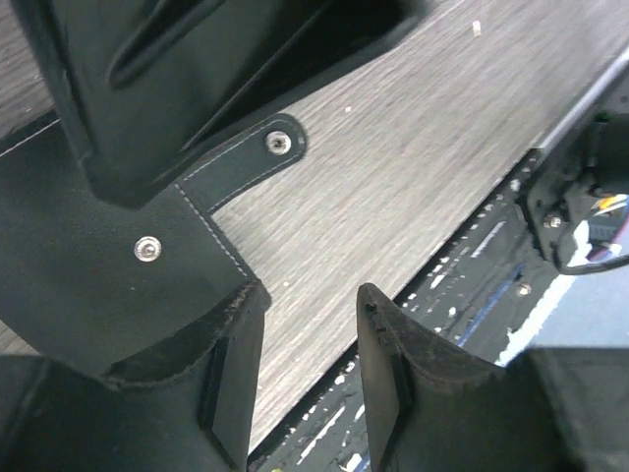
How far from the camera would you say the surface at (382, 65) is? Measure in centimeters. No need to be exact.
Roughly 22 cm.
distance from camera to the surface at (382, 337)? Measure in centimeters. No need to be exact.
Depth: 9 cm.
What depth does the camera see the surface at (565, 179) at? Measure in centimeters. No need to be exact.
Depth: 32 cm.
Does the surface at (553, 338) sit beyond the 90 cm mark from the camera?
Nope.
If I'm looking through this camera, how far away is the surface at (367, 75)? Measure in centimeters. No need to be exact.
I'd say 22 cm.
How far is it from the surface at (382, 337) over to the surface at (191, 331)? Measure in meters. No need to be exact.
approx 0.04 m
